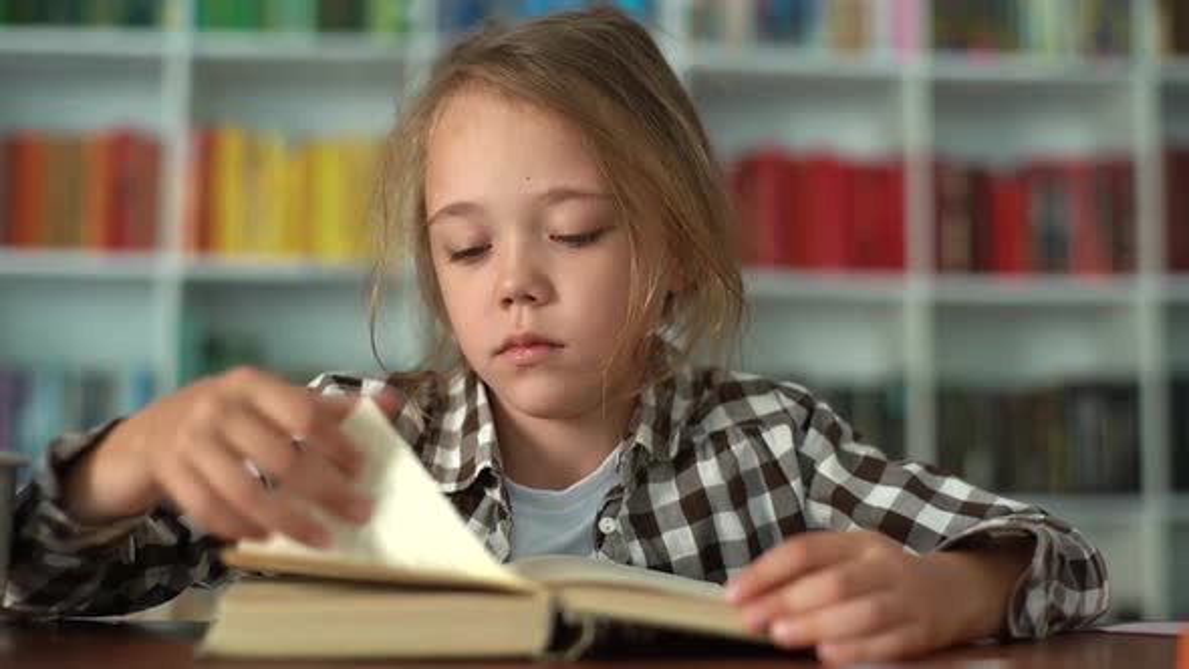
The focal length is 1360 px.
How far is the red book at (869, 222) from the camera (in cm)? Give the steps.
Endpoints: (867, 164), (867, 269)
True size ≈ 22.8 cm
Size in pixels = 269 - 164 = 105 px
Depth = focal length × true size / size in pixels = 1360 × 22.8 / 105 = 295.3 cm
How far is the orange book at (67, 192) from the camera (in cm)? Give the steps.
Endpoints: (67, 139), (67, 247)
True size ≈ 22.8 cm
Size in pixels = 247 - 139 = 108 px
Depth = focal length × true size / size in pixels = 1360 × 22.8 / 108 = 287.1 cm
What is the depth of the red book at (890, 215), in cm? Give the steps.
Endpoints: (892, 162), (892, 269)
True size ≈ 23.4 cm
Size in pixels = 269 - 162 = 107 px
Depth = focal length × true size / size in pixels = 1360 × 23.4 / 107 = 297.4 cm
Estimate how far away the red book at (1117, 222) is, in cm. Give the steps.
Endpoints: (1114, 161), (1123, 271)
True size ≈ 24.3 cm
Size in pixels = √((1123 - 1114)² + (271 - 161)²) = 110 px
Depth = focal length × true size / size in pixels = 1360 × 24.3 / 110 = 300.4 cm
